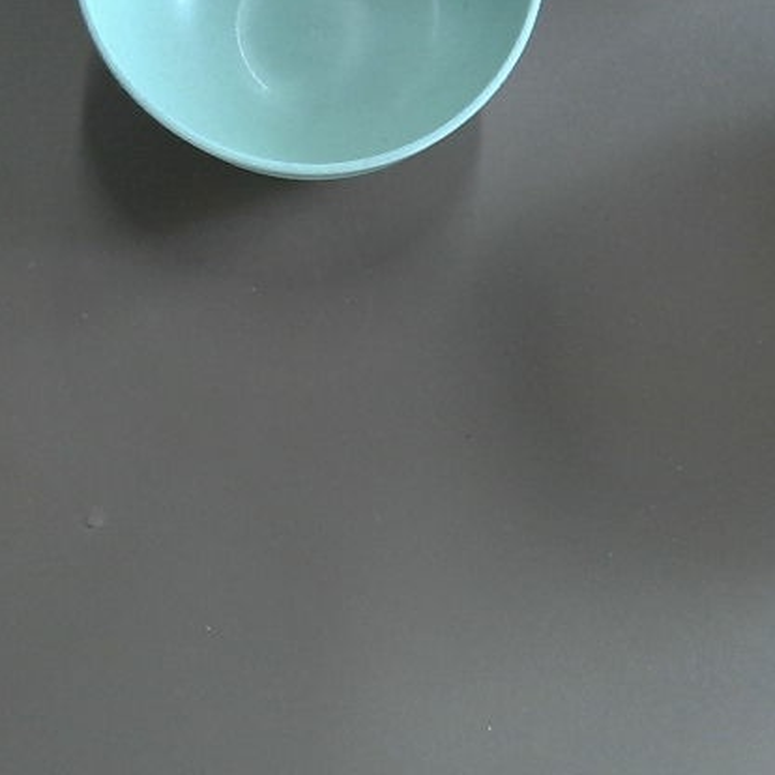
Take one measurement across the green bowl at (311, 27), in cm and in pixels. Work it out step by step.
Real span ≈ 12.4 cm
Opposite edges: (88, 28), (532, 28)
Span in pixels = 532 - 88 = 444 px
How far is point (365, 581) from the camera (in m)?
0.283
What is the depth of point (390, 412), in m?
0.289
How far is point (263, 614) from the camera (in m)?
0.280
